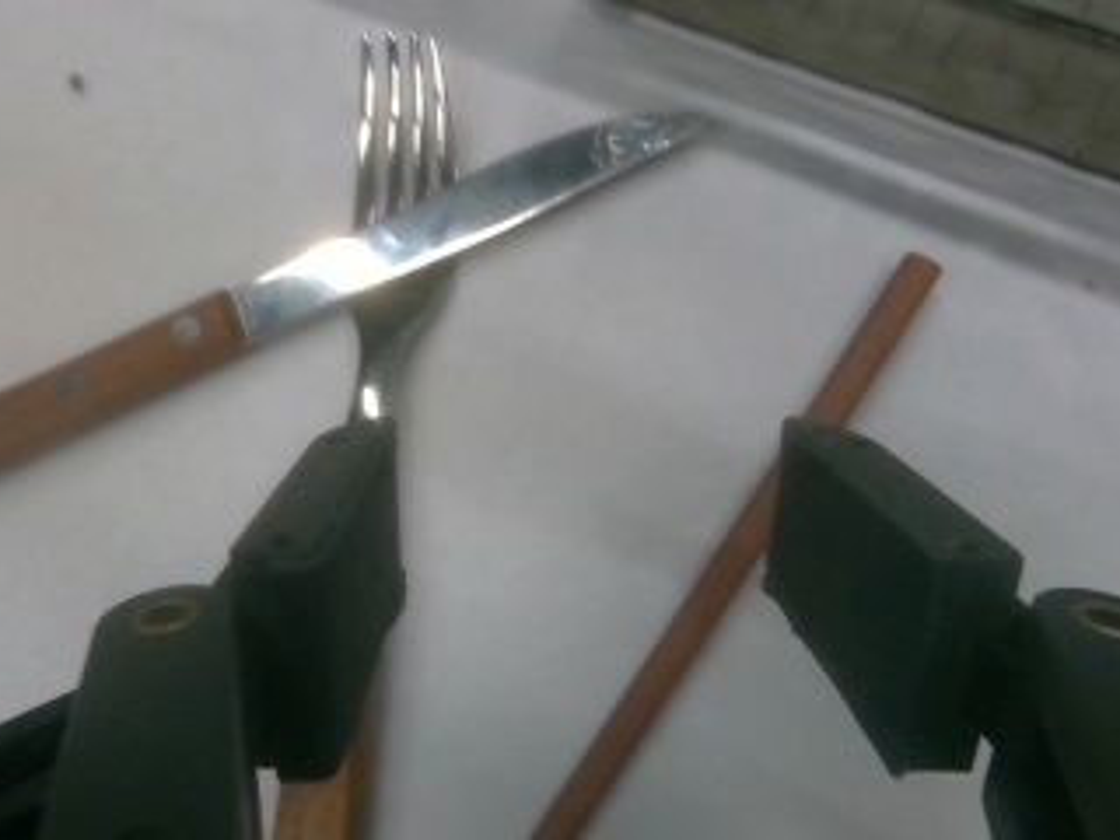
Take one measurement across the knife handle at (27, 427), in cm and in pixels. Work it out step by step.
Real span ≈ 1.4 cm
Endpoints: (10, 389), (38, 450)
Span in pixels = √((38 − 10)² + (450 − 389)²) = 67 px
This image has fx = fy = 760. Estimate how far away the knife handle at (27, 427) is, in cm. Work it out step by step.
Depth = focal length × real span ÷ span in pixels = 760 × 1.4 ÷ 67 = 15.9 cm
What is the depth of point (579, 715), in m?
0.137
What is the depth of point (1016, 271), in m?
0.147
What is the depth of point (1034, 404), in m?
0.141
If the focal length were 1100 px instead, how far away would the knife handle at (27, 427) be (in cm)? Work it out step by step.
Depth = focal length × real span ÷ span in pixels = 1100 × 1.4 ÷ 67 = 23.0 cm
